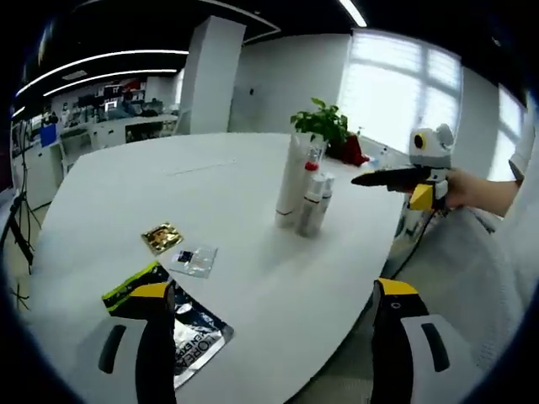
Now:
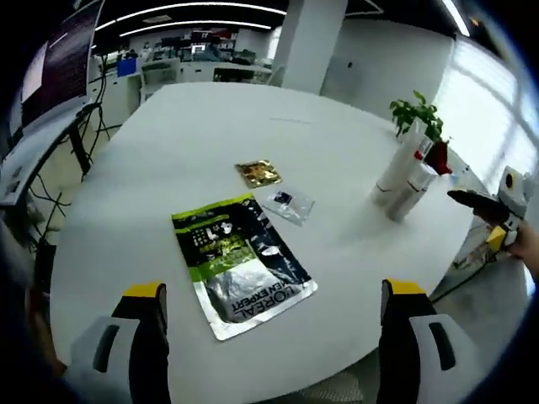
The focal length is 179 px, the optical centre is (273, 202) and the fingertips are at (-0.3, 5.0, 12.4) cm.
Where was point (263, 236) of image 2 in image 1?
[174, 297]
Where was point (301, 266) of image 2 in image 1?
[215, 315]
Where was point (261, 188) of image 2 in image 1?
[165, 252]
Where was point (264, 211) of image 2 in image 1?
[170, 274]
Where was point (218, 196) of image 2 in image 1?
[132, 270]
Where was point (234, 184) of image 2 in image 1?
[143, 254]
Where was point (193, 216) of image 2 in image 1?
[117, 293]
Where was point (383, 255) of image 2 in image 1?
[302, 275]
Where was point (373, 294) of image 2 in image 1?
[300, 318]
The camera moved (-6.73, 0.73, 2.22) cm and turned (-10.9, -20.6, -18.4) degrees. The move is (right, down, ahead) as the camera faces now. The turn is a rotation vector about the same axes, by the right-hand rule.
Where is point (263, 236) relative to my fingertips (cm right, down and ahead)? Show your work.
Match in image 1: (174, 297)
Lens distortion: too large to triangulate
Estimated depth ≈ 21.4 cm
Right of the camera = (x − centre x) × depth / focal length = (263 − 273) × 21.4 / 179 = -1.2 cm
Down from the camera = (y − centre y) × depth / focal length = (236 − 202) × 21.4 / 179 = 4.1 cm
From the fingertips = (right, down, depth) − fingertips = (-1.2, 4.1, 21.4) − (-0.3, 5.0, 12.4) = (-0.9, -0.9, 9.0) cm
Would the fingertips close on that exact spot? no
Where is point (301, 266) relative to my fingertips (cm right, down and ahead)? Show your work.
Match in image 1: (215, 315)
Lens distortion: too large to triangulate
Estimated depth ≈ 19.7 cm
Right of the camera ≈ 3.3 cm
Down from the camera ≈ 7.5 cm
From the fingertips = (right, down, depth) − fingertips = (3.3, 7.5, 19.7) − (-0.3, 5.0, 12.4) = (3.6, 2.5, 7.3) cm
Would the fingertips close on that exact spot? no
